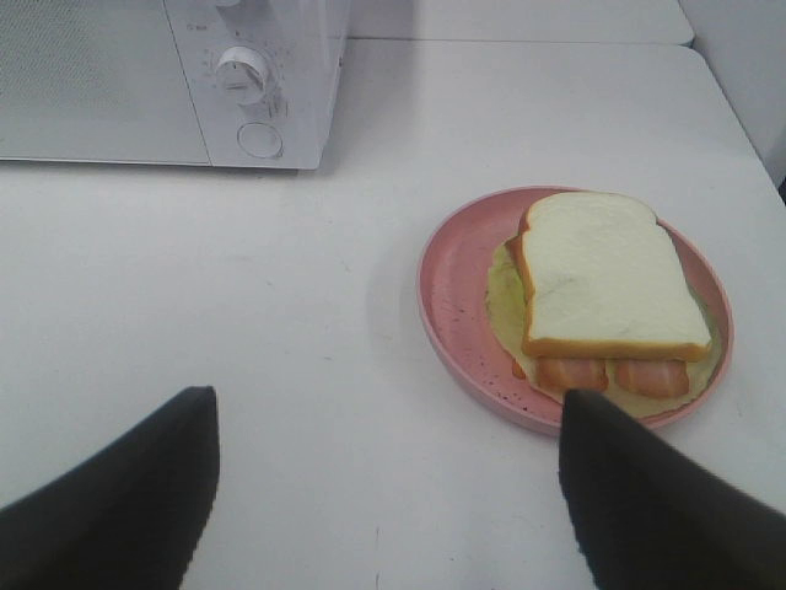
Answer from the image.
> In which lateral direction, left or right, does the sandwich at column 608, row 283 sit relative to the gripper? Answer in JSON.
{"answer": "right"}
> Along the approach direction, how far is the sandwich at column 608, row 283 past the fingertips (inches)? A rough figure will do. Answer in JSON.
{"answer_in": 10}
